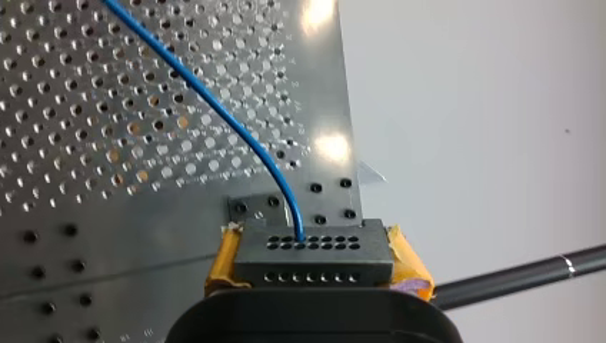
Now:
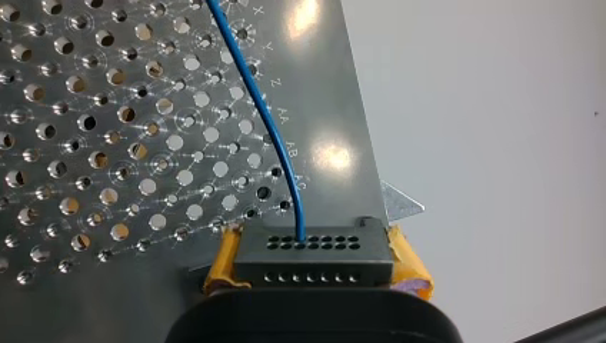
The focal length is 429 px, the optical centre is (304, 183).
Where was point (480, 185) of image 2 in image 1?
[427, 168]
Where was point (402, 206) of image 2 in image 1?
[370, 175]
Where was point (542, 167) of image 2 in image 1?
[472, 161]
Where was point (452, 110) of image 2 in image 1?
[412, 115]
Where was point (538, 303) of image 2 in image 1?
[460, 256]
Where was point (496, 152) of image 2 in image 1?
[440, 146]
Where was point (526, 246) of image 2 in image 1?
[455, 214]
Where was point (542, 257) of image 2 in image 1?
[466, 224]
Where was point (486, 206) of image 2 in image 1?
[429, 183]
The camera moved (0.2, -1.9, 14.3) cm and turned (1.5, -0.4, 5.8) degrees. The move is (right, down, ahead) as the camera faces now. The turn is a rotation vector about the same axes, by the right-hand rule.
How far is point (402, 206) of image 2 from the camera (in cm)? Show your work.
Same point in image 1: (370, 175)
Lens distortion: small
Corrected for the turn = (370, 175) rotated by (-1.5, 0.4, -5.8) degrees = (372, 179)
Disparity in x = 372 − 402 = -30 px
Pixels from centre = 372 − 304 = 68 px
Depth = (focal length × move right − pixels from centre × move ahead) / disparity = (429 × 0.2 − 68 × 14.3) / (-30) = (85.8 − 972.4) / (-30) = -886.6 / (-30) = 29.6 cm
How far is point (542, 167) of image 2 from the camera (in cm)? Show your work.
Same point in image 1: (472, 161)
Lens distortion: small
Corrected for the turn = (472, 161) rotated by (-1.5, 0.4, -5.8) degrees = (473, 155)
Disparity in x = 473 − 542 = -69 px
Pixels from centre = 473 − 304 = 169 px
Depth = (focal length × move right − pixels from centre × move ahead) / disparity = (429 × 0.2 − 169 × 14.3) / (-69) = (85.8 − 2416.7) / (-69) = -2330.9 / (-69) = 33.8 cm
